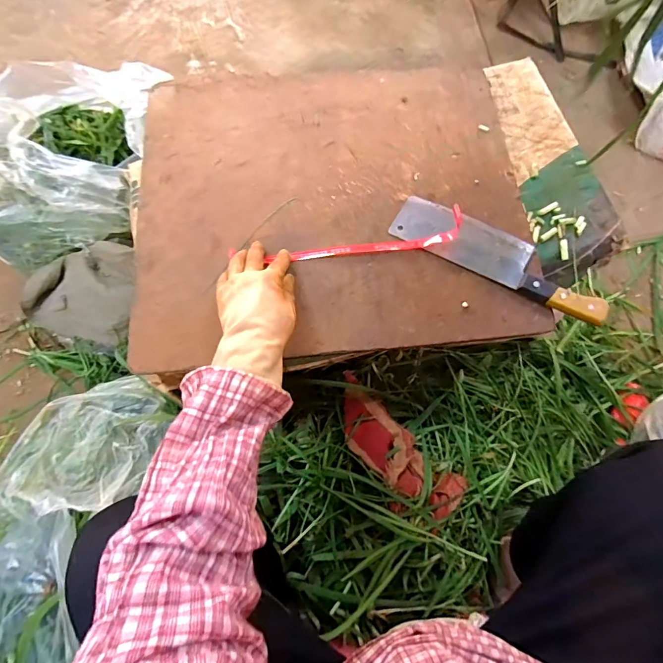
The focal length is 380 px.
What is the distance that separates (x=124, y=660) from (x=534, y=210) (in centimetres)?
59.3

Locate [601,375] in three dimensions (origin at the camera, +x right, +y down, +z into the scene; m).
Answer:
(0.538, 0.088, 0.757)

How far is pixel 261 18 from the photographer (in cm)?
115.8

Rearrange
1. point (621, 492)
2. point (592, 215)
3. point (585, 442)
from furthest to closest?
point (585, 442) > point (592, 215) > point (621, 492)

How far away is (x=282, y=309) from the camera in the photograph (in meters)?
0.412

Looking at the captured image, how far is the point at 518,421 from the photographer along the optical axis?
0.678 m

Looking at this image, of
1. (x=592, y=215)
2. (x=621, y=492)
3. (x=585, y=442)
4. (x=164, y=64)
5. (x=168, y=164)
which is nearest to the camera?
(x=621, y=492)

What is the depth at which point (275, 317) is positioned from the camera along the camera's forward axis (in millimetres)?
403

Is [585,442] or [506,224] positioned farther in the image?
[585,442]

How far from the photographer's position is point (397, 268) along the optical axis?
19.02 inches

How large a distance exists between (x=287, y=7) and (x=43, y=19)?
0.748 metres

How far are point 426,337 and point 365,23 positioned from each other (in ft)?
3.714

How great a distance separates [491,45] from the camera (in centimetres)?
108.2

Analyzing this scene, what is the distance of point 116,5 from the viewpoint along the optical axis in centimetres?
118.1

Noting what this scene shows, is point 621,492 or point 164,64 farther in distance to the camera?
point 164,64

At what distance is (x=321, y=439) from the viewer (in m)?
0.560

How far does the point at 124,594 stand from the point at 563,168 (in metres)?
0.663

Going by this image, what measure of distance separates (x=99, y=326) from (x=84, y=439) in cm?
31.0

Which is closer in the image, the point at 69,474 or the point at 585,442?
the point at 69,474

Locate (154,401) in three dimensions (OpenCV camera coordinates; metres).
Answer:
(-0.247, 0.098, 0.532)

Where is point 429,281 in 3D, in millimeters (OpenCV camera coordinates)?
(123, -63, 476)

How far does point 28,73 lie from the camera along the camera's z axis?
2.417ft

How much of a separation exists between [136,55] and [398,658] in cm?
149.3
